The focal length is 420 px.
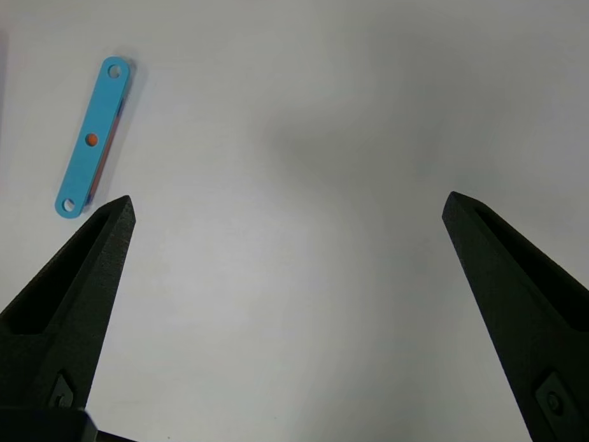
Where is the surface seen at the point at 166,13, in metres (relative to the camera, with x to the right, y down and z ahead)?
(-0.091, -0.147, 0.286)

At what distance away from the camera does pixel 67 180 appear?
283mm

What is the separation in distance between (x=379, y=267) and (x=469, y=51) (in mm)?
159

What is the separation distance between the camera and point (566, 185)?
30.1 cm

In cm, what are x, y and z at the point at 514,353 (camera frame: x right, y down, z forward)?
(4.9, 3.0, 9.7)

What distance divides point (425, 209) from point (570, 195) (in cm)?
9.8

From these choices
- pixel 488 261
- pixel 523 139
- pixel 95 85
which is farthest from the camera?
pixel 523 139

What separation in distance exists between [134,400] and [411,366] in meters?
0.214

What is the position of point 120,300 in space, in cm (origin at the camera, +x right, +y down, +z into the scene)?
(-13.4, 6.1, 30.5)

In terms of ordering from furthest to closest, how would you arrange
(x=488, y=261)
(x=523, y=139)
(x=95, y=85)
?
(x=523, y=139), (x=95, y=85), (x=488, y=261)

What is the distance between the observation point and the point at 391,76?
293 millimetres

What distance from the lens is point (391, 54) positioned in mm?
292

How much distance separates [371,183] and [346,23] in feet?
0.363

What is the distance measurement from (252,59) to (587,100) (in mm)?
228

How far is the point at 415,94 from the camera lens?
0.294 m

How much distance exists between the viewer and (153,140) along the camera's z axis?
29.4 centimetres

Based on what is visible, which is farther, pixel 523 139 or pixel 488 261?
pixel 523 139

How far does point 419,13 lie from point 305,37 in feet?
0.257

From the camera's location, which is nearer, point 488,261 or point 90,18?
point 488,261

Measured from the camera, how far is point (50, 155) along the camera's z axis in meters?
0.294

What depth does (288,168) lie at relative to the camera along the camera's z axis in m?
0.297

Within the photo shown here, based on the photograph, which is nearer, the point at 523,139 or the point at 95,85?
the point at 95,85

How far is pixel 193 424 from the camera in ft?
1.036
